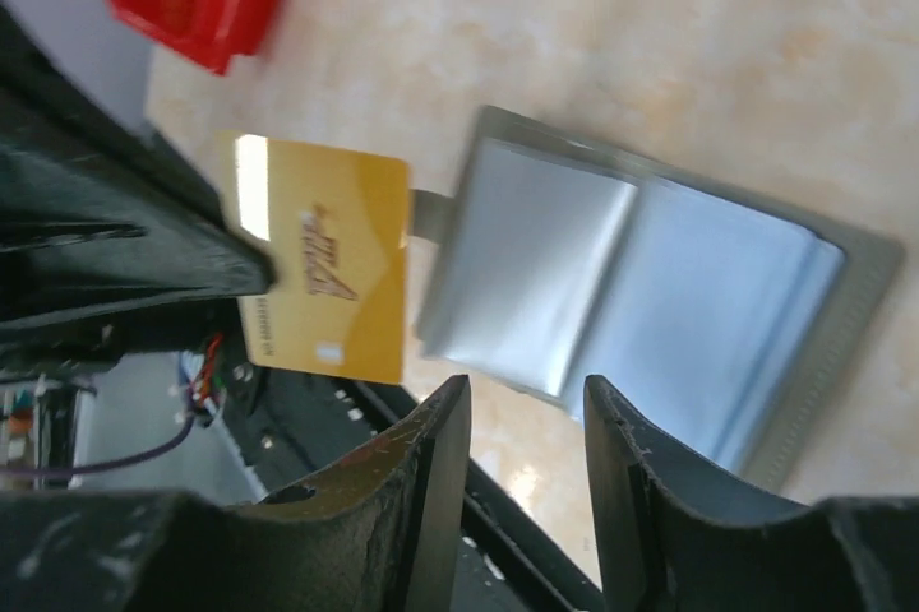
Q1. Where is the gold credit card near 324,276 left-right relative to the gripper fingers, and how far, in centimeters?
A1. left 6.3

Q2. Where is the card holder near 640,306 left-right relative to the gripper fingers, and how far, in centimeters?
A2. right 3.9

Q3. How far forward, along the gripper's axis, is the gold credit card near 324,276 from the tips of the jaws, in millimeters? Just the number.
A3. 38

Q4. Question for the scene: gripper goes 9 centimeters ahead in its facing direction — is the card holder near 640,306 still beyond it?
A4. no

